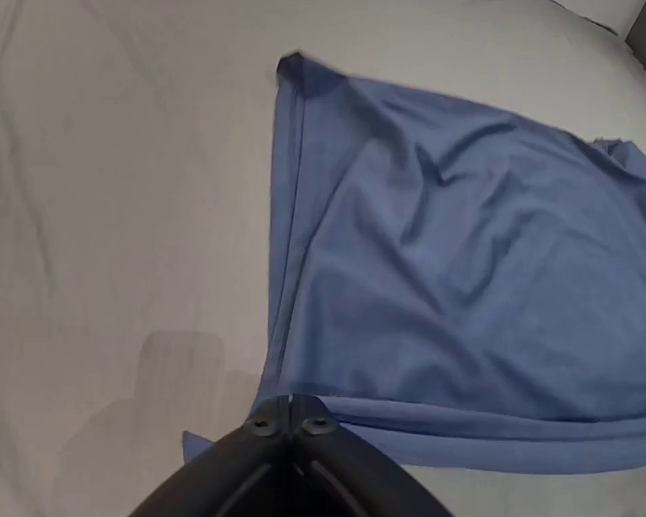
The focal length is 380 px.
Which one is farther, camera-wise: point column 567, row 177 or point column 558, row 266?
point column 567, row 177

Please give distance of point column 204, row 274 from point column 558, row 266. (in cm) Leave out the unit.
33.9

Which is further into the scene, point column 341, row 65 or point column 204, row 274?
point column 341, row 65

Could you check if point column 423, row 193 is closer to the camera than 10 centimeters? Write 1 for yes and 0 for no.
0

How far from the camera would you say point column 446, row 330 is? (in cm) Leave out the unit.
28.3

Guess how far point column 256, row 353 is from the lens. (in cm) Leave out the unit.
25.8

